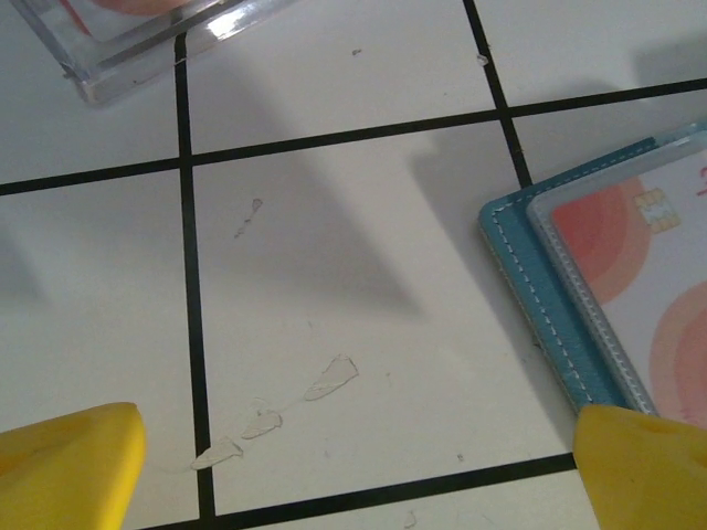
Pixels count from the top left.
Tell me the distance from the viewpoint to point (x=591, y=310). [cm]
about 11.0cm

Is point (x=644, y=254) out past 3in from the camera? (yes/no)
yes

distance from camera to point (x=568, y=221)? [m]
about 0.115m

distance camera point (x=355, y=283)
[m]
about 0.121m

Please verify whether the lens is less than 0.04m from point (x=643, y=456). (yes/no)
no

